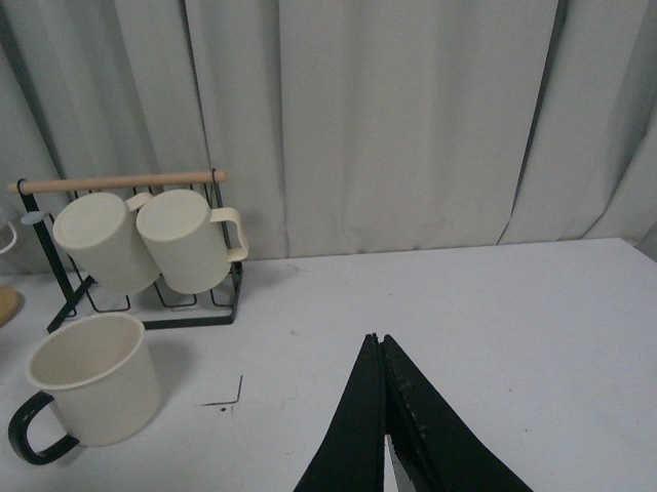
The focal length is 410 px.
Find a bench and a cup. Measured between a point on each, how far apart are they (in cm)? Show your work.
Bench: pixel (534, 339), depth ≈ 48.7 cm
Cup: pixel (90, 380), depth ≈ 32.2 cm
Difference in the image plane ≈ 43.6 cm
Depth difference = 48.7 − 32.2 = 16.5 cm
Total distance = √(difference in the image plane² + depth difference²) = √(43.6² + 16.5²) = 46.6 cm
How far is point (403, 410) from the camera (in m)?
0.075
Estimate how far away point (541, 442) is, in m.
0.369
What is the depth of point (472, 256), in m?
0.654
